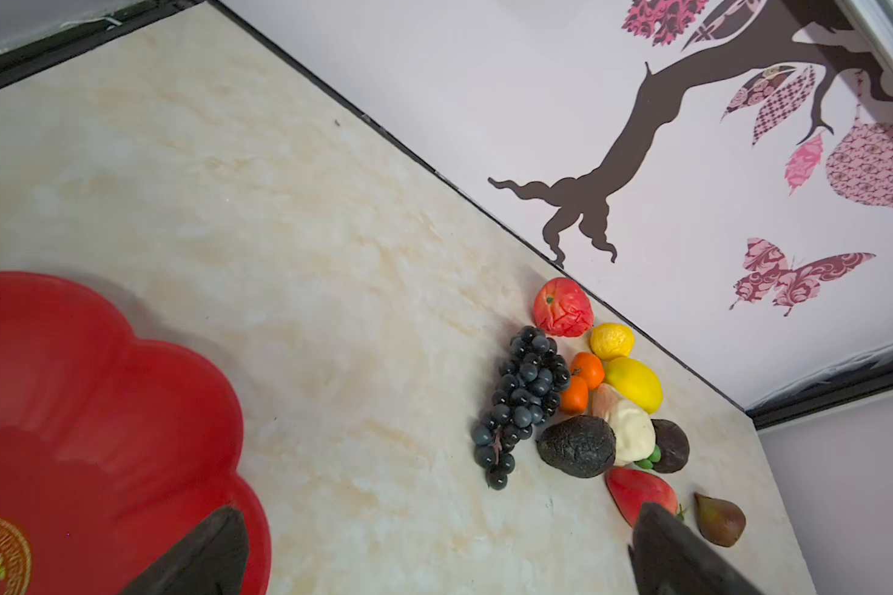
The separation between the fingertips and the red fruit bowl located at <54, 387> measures 24.5cm.
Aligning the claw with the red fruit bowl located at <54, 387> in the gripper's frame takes 20.9cm to the left and 5.3cm down.
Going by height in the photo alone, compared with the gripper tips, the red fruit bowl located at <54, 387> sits higher.
